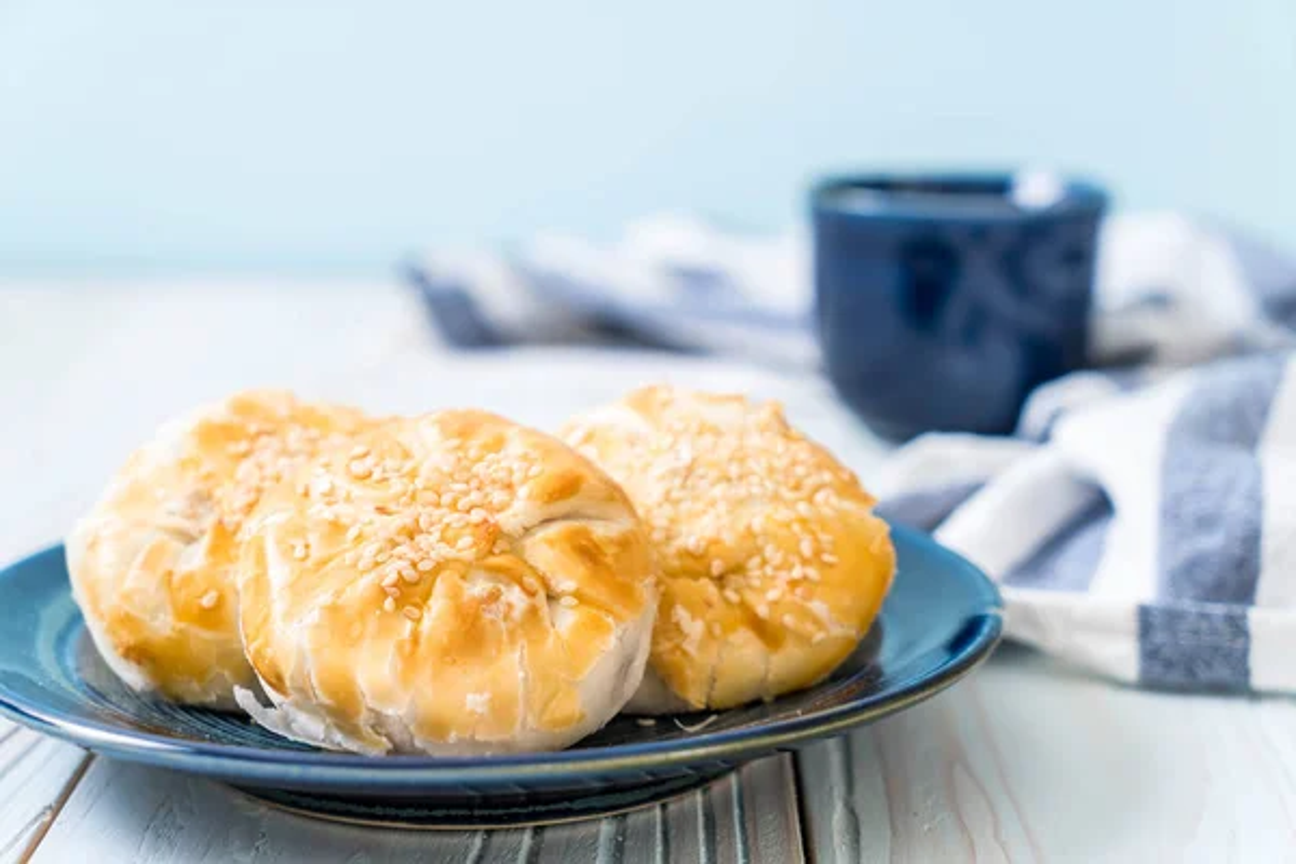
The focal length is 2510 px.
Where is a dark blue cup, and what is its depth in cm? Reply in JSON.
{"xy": [951, 294], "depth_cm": 62.1}
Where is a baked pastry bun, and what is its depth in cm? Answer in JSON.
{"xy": [446, 592], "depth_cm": 37.8}
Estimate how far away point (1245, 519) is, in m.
0.490
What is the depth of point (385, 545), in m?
0.385
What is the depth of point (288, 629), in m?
0.376
